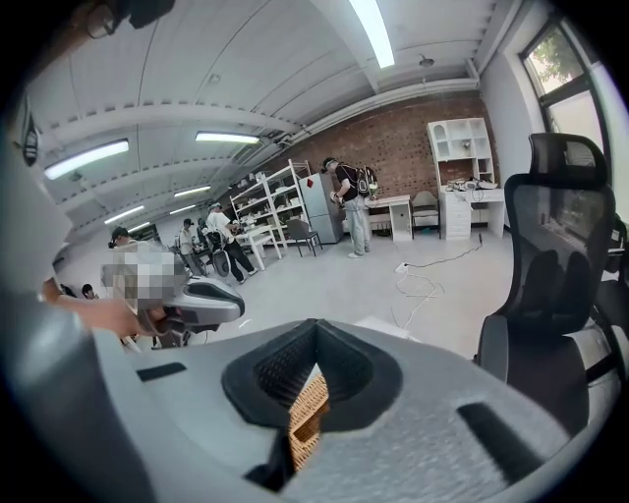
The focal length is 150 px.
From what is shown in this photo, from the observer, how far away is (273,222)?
4045mm

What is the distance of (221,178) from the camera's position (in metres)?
4.744

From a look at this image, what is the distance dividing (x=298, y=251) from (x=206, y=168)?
385.9cm

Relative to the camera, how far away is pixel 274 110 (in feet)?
7.298

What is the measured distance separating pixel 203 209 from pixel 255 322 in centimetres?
630.6

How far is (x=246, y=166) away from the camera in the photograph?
4.353m

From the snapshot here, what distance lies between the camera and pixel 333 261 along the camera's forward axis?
2.524 meters

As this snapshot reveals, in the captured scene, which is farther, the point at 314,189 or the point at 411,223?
the point at 314,189

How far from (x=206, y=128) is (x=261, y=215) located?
8.645ft

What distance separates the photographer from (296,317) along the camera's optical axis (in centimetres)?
146.9

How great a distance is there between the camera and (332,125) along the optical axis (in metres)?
2.609

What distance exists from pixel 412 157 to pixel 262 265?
143.81 inches

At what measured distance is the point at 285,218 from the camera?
408.5 centimetres

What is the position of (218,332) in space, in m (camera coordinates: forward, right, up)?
(1.422, -1.161, -1.054)

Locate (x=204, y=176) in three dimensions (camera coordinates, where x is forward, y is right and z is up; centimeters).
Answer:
(406.2, -377.2, 232.1)

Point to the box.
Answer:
(307, 414)

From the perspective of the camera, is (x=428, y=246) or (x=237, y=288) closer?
(x=428, y=246)

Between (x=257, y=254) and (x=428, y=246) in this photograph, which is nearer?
(x=428, y=246)
